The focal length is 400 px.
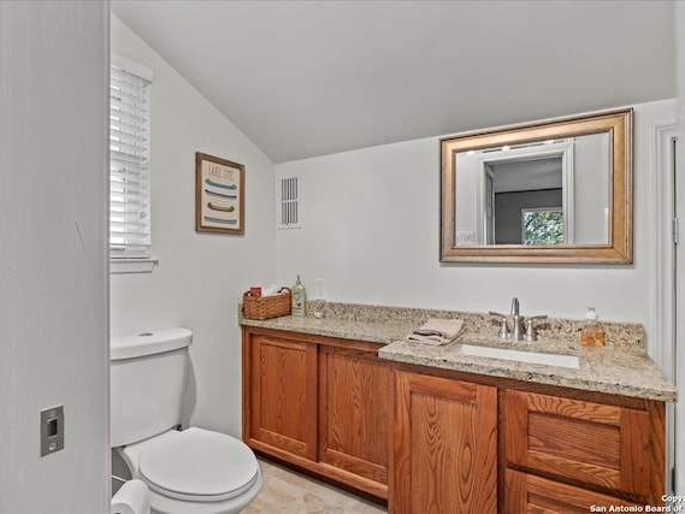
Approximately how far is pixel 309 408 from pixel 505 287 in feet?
3.97

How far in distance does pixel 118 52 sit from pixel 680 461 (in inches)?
92.5

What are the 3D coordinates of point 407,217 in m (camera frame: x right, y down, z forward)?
(0.37, -0.23, 2.32)

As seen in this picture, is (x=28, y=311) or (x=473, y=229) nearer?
(x=28, y=311)

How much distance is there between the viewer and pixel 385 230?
239 cm

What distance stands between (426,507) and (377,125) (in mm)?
1863

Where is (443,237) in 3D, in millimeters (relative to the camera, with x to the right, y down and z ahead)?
(549, -104, 2189)

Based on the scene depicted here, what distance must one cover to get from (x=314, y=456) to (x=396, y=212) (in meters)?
1.42

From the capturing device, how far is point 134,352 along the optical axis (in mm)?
1763

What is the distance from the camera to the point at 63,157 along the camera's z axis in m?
0.55

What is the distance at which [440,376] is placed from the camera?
1.59 metres

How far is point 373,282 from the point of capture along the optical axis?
96.0 inches

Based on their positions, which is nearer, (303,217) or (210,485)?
(210,485)

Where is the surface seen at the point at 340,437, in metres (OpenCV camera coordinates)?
(-0.01, 0.94, 2.11)

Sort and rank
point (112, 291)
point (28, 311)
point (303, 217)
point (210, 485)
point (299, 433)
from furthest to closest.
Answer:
point (303, 217) > point (299, 433) > point (112, 291) > point (210, 485) > point (28, 311)

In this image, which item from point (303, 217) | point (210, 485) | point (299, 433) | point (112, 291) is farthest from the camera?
point (303, 217)

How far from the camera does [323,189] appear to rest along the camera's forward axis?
103 inches

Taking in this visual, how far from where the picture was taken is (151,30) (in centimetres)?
198

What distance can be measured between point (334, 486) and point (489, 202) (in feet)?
5.65

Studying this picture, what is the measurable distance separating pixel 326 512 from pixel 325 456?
0.26m

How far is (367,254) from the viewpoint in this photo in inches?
96.6

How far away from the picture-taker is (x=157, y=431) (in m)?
1.85
